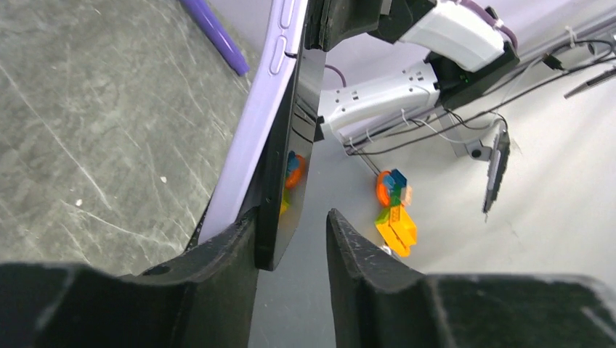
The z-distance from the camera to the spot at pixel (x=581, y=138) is 38.6 inches.
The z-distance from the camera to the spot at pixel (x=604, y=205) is 47.0 inches.
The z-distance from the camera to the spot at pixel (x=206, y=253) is 3.5 inches.
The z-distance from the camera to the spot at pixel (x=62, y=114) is 14.3 inches.
